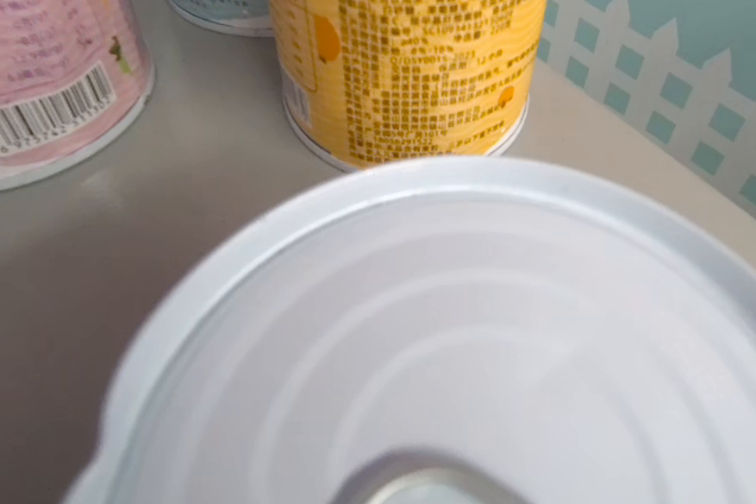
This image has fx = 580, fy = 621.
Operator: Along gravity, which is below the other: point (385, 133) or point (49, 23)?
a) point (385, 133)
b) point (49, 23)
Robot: a)
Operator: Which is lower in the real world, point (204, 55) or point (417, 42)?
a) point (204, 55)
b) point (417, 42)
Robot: a)
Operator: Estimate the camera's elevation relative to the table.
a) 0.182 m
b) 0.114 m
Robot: b)
